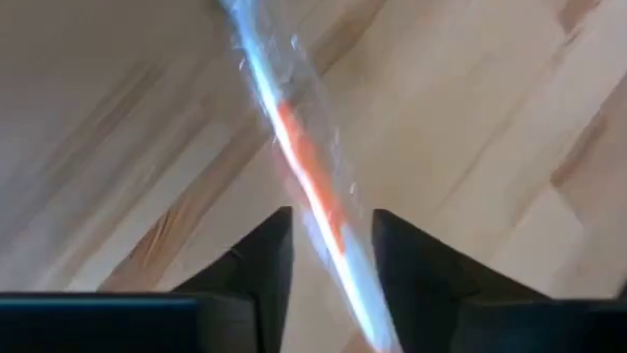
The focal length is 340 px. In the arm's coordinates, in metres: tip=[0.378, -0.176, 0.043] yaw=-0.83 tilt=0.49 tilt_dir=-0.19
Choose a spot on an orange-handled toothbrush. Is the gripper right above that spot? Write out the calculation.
Orange-handled toothbrush: at (299, 156)
Going straight down, the gripper lands at: (303, 213)
Error right in the picture ≈ -0.002 m
Error up in the picture ≈ 0.022 m
Picture right, in the arm's axes = (cos(yaw), sin(yaw)) = (cos(-0.83), sin(-0.83)) = (0.675, -0.738)
Picture up, in the arm's axes = (-sin(yaw), cos(yaw)) = (0.738, 0.675)
Move = error right * picture right + error up * picture up = -0.002 * (0.675, -0.738) + 0.022 * (0.738, 0.675) = (0.015, 0.016) m
Target = tip + move = (0.378, -0.176) + (0.015, 0.016) = (0.393, -0.160) m
Distance to move = sqrt(0.015^2 + 0.016^2) = 0.022 m
Lined up (within 0.02 m)? 0.022 >= 0.02, so no
